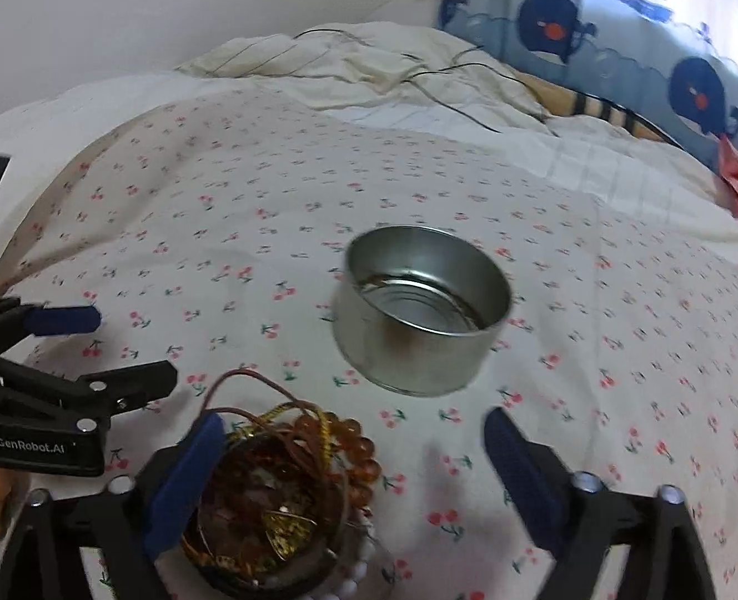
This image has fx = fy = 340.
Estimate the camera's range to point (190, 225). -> Around 0.295 m
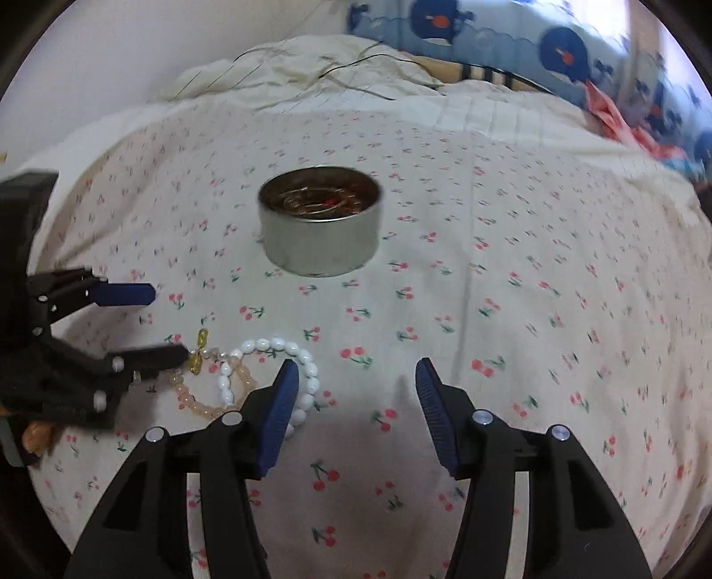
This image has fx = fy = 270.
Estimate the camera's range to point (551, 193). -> Around 0.264 m
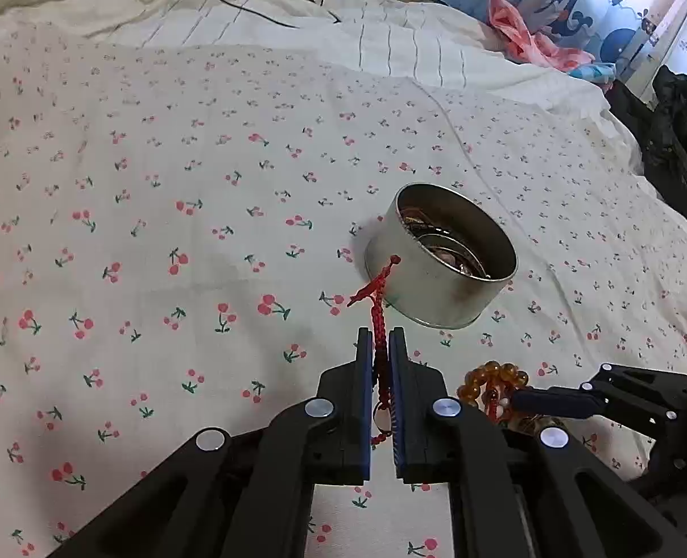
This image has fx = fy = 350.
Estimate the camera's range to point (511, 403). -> Around 0.192 m
